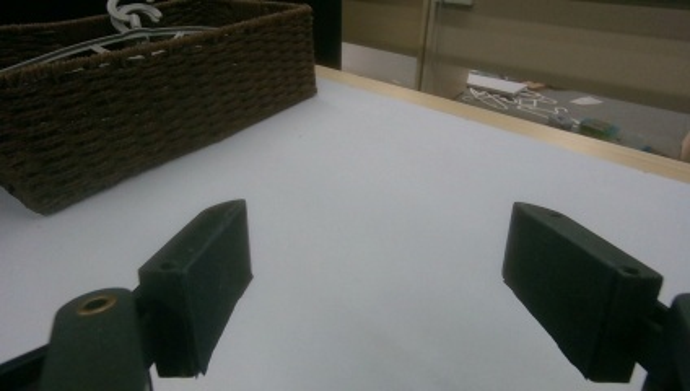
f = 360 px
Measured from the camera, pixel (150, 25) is 553 millimetres away.
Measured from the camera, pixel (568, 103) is 2081 millimetres away.
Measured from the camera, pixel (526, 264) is 93 millimetres away.
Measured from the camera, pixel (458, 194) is 339 millimetres away.
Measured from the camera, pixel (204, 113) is 403 millimetres away.
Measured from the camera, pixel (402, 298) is 246 millimetres away.
